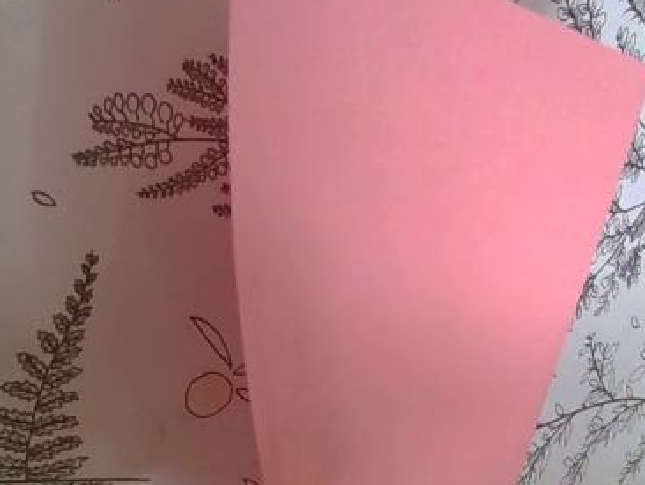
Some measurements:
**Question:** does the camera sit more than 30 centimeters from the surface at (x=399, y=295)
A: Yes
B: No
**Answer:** B

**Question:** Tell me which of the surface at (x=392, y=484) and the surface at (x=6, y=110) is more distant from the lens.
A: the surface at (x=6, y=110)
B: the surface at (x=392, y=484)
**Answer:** B

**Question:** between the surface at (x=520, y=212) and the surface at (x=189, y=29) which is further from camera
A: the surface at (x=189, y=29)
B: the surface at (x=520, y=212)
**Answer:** B

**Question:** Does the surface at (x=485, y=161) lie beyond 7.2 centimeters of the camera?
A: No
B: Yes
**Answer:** B

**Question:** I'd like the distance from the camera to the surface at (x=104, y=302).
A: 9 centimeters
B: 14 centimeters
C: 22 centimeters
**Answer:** A

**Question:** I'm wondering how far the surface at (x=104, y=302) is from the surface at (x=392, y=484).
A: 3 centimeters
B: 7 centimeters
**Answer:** B

